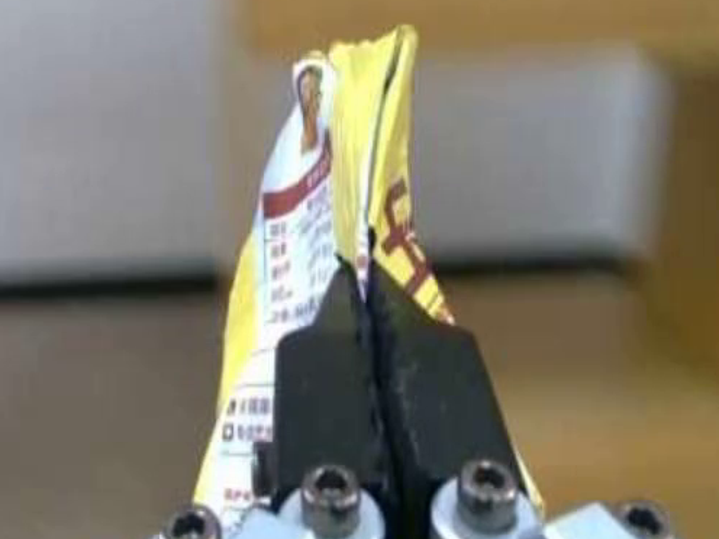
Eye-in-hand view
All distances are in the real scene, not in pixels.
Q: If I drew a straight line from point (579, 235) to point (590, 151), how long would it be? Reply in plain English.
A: Point (590, 151) lies at a distance from point (579, 235) of about 11.1 cm.
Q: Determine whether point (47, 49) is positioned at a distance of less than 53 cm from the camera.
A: Nope.
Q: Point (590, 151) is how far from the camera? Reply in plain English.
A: Along the camera's viewing axis, point (590, 151) is 123.4 cm out.
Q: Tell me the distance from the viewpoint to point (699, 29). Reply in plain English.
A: From the viewpoint of this photo, point (699, 29) is 56.8 cm away.
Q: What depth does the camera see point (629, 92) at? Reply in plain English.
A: Seen from the camera, point (629, 92) lies at a depth of 121.5 cm.
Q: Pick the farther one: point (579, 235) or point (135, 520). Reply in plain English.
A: Between point (579, 235) and point (135, 520), the more distant from the lens is point (579, 235).
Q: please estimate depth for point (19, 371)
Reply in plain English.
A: The camera sees point (19, 371) at a depth of 96.8 cm.
